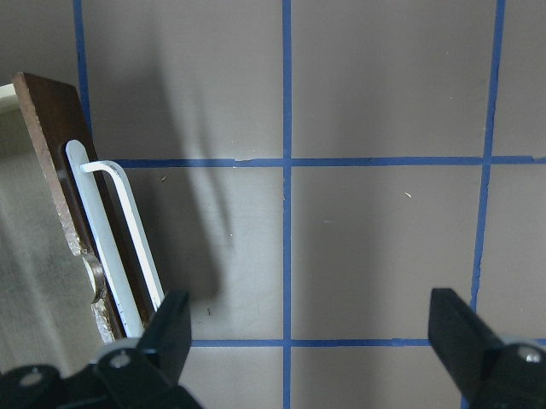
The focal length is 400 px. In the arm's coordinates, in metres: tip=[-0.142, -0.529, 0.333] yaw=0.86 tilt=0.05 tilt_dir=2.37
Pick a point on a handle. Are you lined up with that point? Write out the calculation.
Handle: at (136, 225)
Where the gripper would land: (294, 193)
Error right in the image ~ -0.137 m
Error up in the image ~ -0.005 m
Image right, in the arm's axes = (cos(yaw), sin(yaw)) = (cos(0.86), sin(0.86)) = (0.652, 0.758)
Image up, in the arm's axes = (-sin(yaw), cos(yaw)) = (-0.758, 0.652)
Move = error right * image right + error up * image up = -0.137 * (0.652, 0.758) + (-0.005) * (-0.758, 0.652) = (-0.086, -0.107) m
Goal = tip + move = (-0.142, -0.529) + (-0.086, -0.107) = (-0.228, -0.636) m
Distance to move = sqrt((-0.086)**2 + (-0.107)**2) = 0.137 m
Lined up (within 0.02 m)? 0.137 >= 0.02, so no
